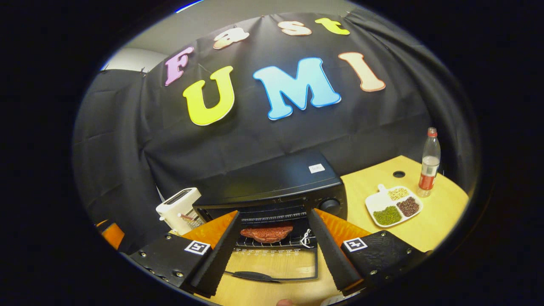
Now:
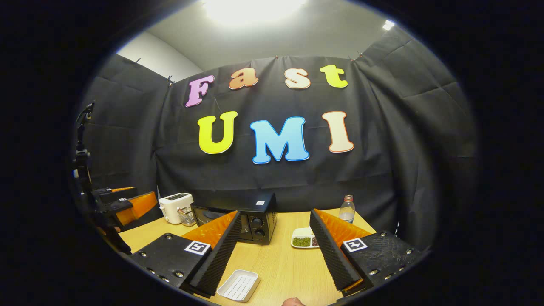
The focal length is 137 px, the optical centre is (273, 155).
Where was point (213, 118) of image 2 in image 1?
[202, 82]
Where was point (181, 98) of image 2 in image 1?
[158, 80]
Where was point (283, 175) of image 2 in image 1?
[314, 127]
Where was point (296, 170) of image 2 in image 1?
[330, 118]
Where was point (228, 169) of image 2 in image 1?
[237, 138]
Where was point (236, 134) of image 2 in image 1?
[236, 91]
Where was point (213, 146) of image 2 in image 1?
[209, 113]
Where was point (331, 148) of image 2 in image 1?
[363, 87]
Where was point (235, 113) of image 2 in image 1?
[229, 67]
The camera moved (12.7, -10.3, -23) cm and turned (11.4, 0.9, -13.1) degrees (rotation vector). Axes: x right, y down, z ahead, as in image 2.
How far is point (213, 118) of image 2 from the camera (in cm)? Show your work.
Match in image 1: (202, 82)
Lens distortion: too large to triangulate
Estimated depth ≈ 88.6 cm
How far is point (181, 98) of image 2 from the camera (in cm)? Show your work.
Match in image 1: (158, 80)
Lens distortion: too large to triangulate
Estimated depth ≈ 93.5 cm
